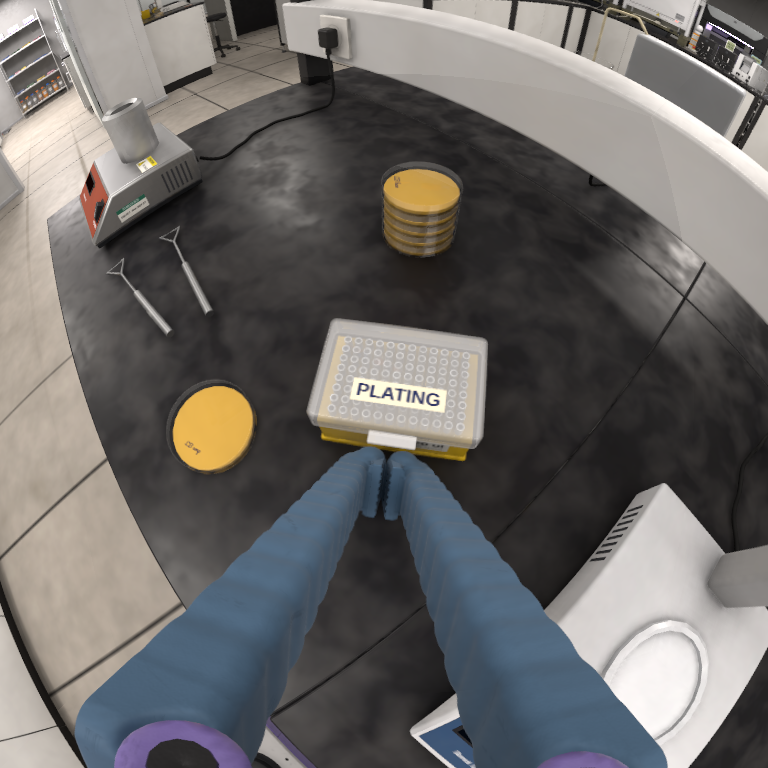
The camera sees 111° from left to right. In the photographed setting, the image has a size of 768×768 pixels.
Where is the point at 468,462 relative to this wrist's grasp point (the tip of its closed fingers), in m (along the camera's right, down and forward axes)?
(0.074, -0.006, 0.039)

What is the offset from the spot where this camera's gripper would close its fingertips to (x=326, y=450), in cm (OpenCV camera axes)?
(-5.0, -1.6, 4.6)

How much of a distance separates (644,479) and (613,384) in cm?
10.4

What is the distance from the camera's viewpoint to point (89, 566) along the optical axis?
1.010 meters

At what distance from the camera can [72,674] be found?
815 millimetres

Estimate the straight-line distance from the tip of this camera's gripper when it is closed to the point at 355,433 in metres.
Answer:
0.048

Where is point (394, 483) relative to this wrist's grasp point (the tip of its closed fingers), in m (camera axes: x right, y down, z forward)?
(0.007, -0.007, -0.034)

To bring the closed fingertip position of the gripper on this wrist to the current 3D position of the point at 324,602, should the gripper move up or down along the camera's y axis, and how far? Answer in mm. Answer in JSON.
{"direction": "down", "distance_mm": 101}

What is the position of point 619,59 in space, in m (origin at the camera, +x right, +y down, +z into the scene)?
(2.196, -3.025, 2.323)

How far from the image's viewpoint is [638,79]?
1.535 feet

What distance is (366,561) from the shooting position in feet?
0.974

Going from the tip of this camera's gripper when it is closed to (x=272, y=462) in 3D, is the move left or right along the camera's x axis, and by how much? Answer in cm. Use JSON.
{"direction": "left", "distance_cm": 9.8}

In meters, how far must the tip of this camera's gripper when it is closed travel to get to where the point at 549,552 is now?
0.157

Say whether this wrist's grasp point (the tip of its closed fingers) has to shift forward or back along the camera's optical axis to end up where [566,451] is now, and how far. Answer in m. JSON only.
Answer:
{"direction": "forward", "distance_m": 0.041}

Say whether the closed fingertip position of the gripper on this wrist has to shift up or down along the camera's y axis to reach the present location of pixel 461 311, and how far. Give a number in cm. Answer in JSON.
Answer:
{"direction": "up", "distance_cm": 15.0}

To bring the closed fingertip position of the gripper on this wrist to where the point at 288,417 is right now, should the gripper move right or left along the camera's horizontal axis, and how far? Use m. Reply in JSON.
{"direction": "left", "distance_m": 0.087}

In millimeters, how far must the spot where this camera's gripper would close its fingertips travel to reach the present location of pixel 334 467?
64

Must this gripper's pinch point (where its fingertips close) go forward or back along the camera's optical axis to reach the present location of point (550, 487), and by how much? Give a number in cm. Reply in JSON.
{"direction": "forward", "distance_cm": 2.7}

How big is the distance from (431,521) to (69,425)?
1.695 m

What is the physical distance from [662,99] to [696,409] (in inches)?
14.59
